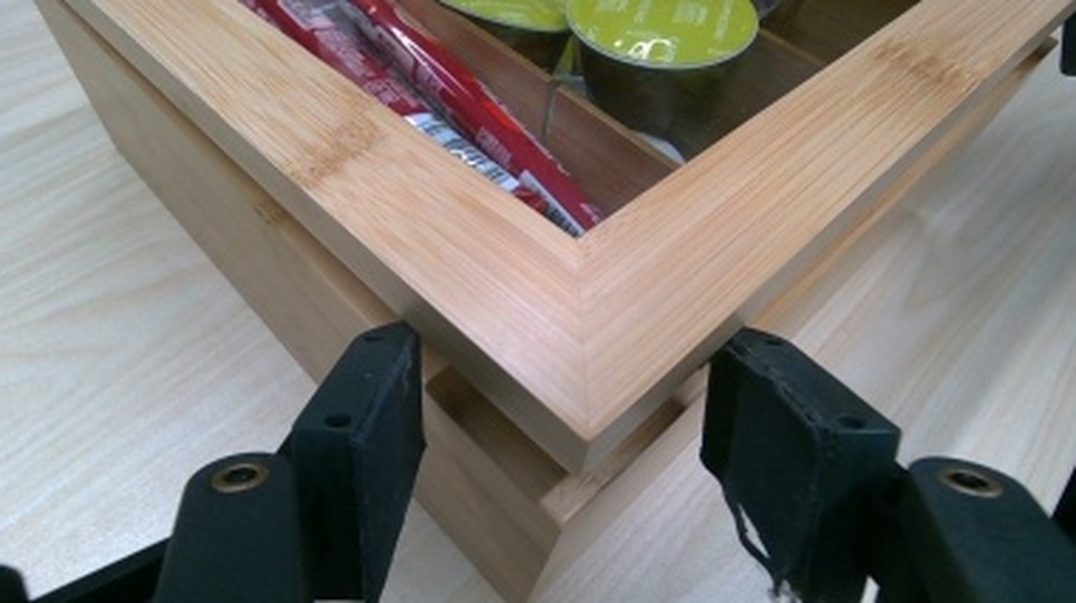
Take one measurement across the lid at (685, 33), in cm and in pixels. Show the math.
Physical size ≈ 4.8 cm
Edges: (579, 33), (754, 33)
Size in the image = 754 - 579 = 175 px
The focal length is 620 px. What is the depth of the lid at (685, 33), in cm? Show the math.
Distance = focal length * physical size / size in the image = 620 * 4.8 / 175 = 17.0 cm
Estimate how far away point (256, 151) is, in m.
0.10
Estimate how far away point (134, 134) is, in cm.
19.4
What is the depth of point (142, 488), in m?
0.17
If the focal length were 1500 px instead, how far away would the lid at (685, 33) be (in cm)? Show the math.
Distance = focal length * physical size / size in the image = 1500 * 4.8 / 175 = 41.1 cm
